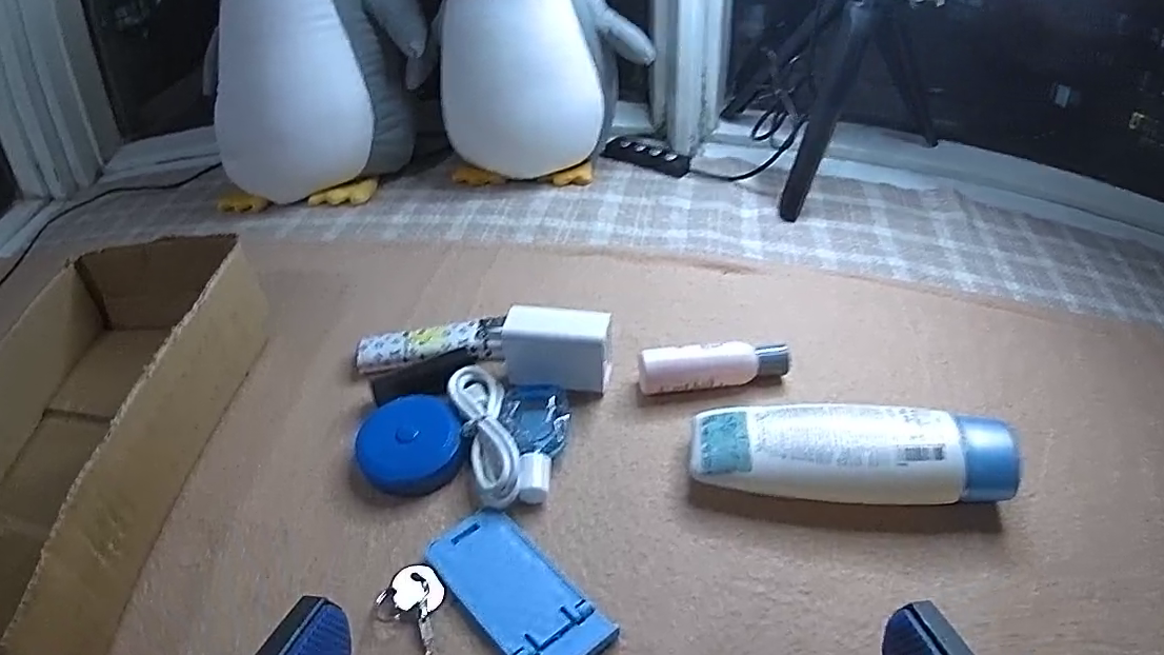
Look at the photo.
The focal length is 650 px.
Input: Placing a thin print of this photo face down on a lightbox and looking down through the paper, which side would the box @ (74, 447) appear on: left or right?
Output: right
Input: If the blue tape measure slid into the large white bottle @ (855, 454), which way would the large white bottle @ (855, 454) get knocked from the camera's view, right or left?
Output: right
Input: If this photo were mirrored side-to-side, on which side of centre would the box @ (74, 447) be: right or left?
Output: right
Input: If the image is rotated 180 degrees, which side of the blue tape measure does the large white bottle @ (855, 454) end up on: left or right?
Output: left
